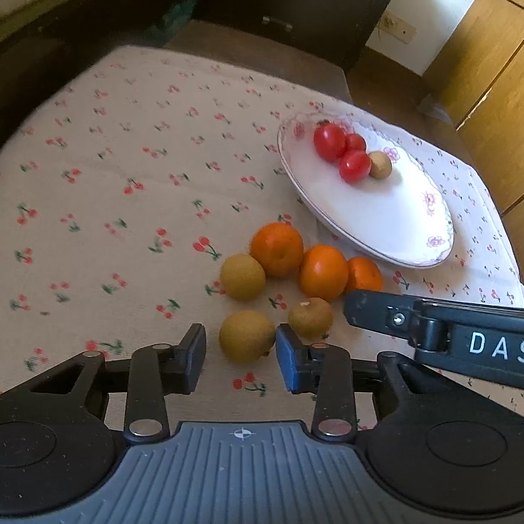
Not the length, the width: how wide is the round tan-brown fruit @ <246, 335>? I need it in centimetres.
3.0 cm
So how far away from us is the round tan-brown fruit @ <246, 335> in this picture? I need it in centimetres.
15.6 cm
